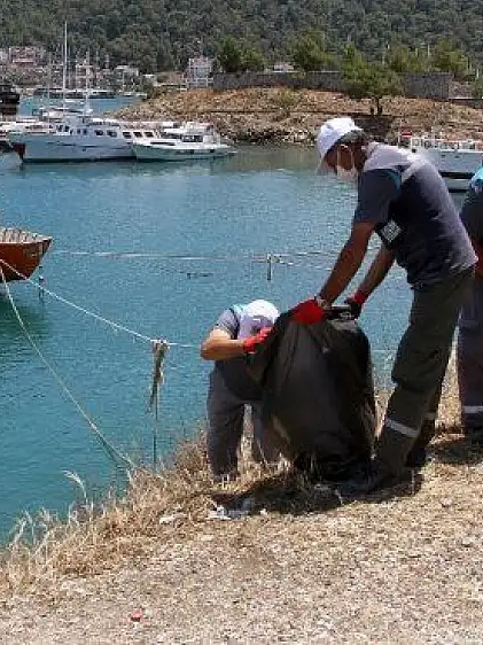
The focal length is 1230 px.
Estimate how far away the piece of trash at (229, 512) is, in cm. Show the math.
Edge pixels: (207, 512), (252, 510)
Real span ≈ 21.2 cm
Span in pixels = √((252 - 207)² + (512 - 510)²) = 45 px
Depth = focal length · real span / span in pixels = 1230 · 21.2 / 45 = 579.5 cm
